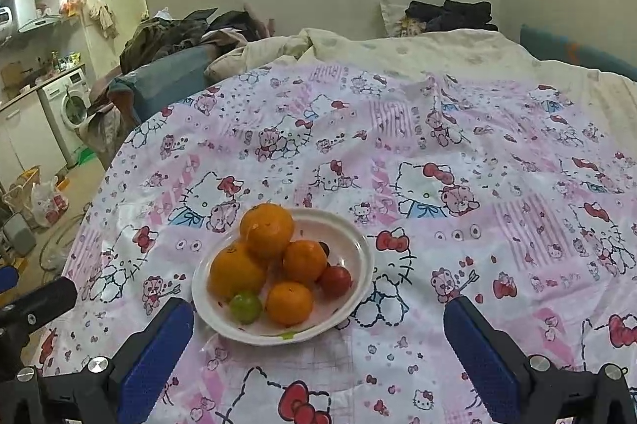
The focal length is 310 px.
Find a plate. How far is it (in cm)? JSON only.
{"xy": [351, 251], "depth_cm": 33.9}
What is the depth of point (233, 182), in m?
0.469
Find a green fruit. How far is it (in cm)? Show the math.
Pixel: (246, 307)
Endpoints: (239, 293), (253, 322)
Size in the image = sqrt((253 - 239)^2 + (322 - 293)^2) = 32 px
Real size: about 3.1 cm
Depth = focal length * real size / size in the image = 310 * 3.1 / 32 = 30.0 cm
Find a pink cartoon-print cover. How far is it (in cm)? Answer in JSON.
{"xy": [491, 194], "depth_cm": 35.1}
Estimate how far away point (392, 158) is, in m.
0.493
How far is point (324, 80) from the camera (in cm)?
73.6
